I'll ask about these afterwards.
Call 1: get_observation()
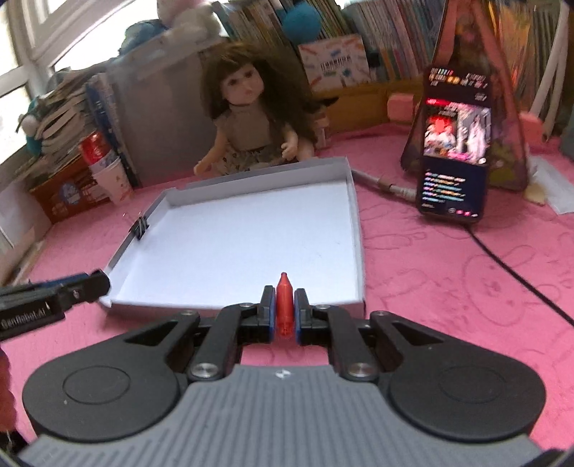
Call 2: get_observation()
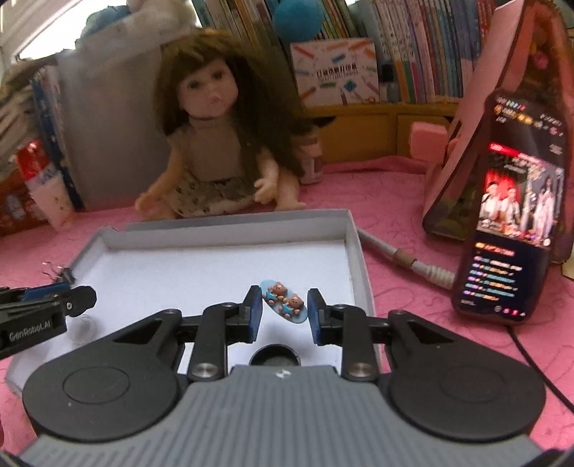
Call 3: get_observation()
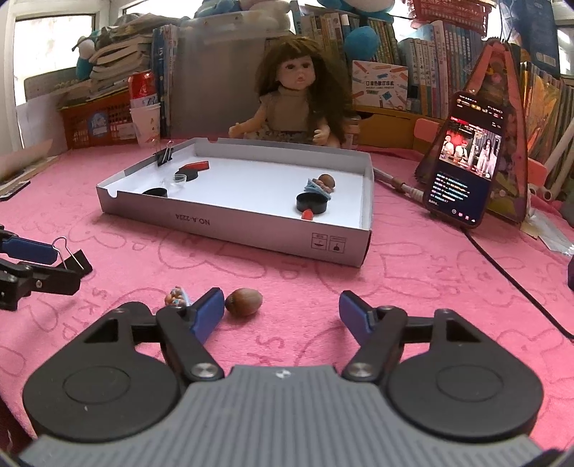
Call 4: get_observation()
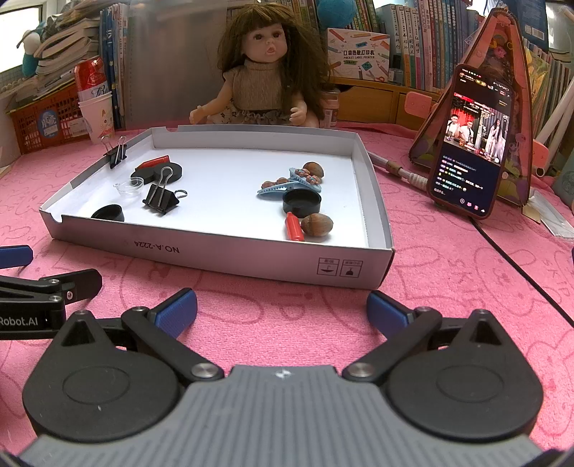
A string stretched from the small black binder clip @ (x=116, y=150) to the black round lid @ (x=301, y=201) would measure 247 millimeters.
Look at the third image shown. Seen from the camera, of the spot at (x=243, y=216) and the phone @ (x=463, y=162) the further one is the phone @ (x=463, y=162).
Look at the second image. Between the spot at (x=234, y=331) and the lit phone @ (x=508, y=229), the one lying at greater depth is the lit phone @ (x=508, y=229).
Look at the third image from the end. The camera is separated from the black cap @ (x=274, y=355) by 162 millimeters.
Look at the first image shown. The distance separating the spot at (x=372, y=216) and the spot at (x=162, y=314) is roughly 248 millimeters.
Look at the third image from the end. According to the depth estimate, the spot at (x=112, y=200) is 404 millimeters from the camera.
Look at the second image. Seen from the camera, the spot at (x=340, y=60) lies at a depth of 308 millimeters.
